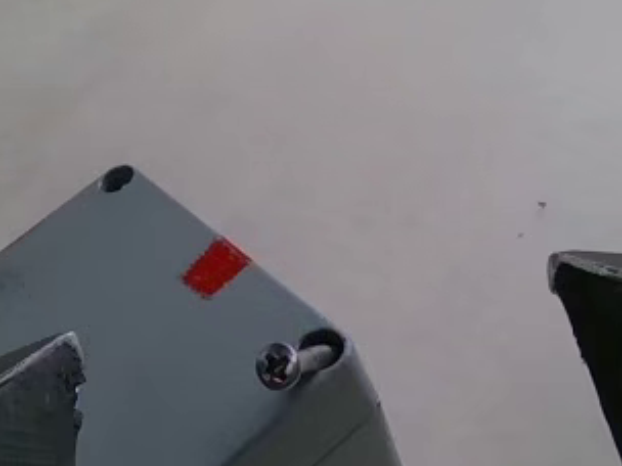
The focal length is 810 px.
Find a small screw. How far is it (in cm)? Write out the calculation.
Position in the image: (283, 364)
Endpoints: (256, 366), (326, 366)
Apparent size = 326 - 256 = 70 px
Real size ~ 1.1 cm
Distance from the camera = focal length * real size / apparent size = 810 * 1.1 / 70 = 12.7 cm
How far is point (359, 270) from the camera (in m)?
0.204
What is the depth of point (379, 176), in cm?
21.9
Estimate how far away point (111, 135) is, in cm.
27.1
